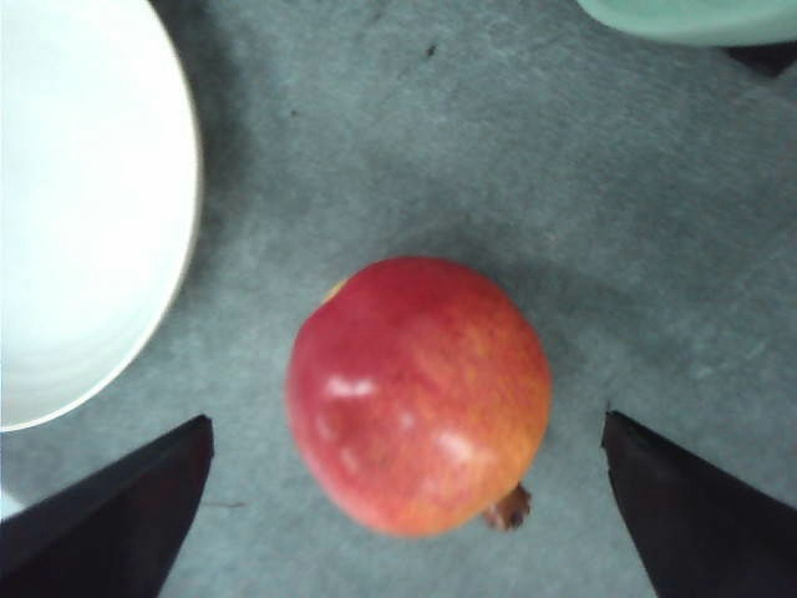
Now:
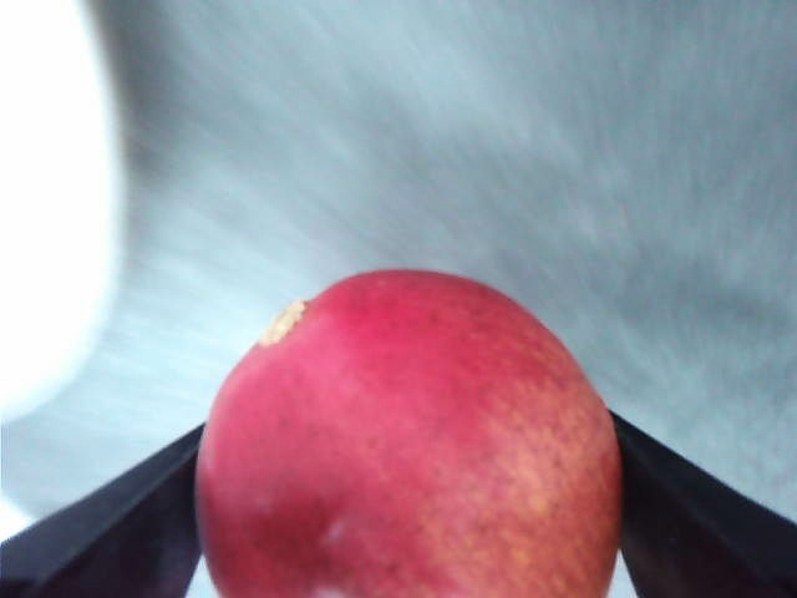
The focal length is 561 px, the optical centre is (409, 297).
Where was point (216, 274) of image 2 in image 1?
[262, 301]
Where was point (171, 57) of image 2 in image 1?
[242, 151]
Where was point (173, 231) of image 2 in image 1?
[233, 269]
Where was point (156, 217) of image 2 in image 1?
[221, 260]
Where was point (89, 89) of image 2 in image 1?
[182, 173]
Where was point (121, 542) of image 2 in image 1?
on the gripper
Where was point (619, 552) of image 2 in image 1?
on the gripper
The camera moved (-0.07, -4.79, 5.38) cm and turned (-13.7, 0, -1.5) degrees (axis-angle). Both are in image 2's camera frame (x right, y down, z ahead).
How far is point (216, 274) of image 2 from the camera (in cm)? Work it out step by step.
Match in image 1: (262, 301)
Lens distortion: small
With the camera's turn undone = (262, 301) rotated by (13.7, 0, 1.5) degrees = (260, 160)
Disparity in y = 160 - 274 = -114 px
Pixels from centre = 160 - 297 = -137 px
Depth = (focal length * move down - pixels from centre * move ahead) / disparity = (561 * (-4.79) - (-137) * 5.38) / (-114) = (-2687.19 - (-737.06)) / (-114) = -1950.13 / (-114) = 17.1 cm
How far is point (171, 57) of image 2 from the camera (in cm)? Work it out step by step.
Match in image 1: (242, 151)
Lens distortion: small
With the camera's turn undone = (242, 151) rotated by (13.7, 0, 1.5) degrees = (231, -10)
Disparity in y = -10 - 57 = -67 px
Pixels from centre = -10 - 297 = -307 px
Depth = (focal length * move down - pixels from centre * move ahead) / disparity = (561 * (-4.79) - (-307) * 5.38) / (-67) = (-2687.19 - (-1651.66)) / (-67) = -1035.53 / (-67) = 15.5 cm
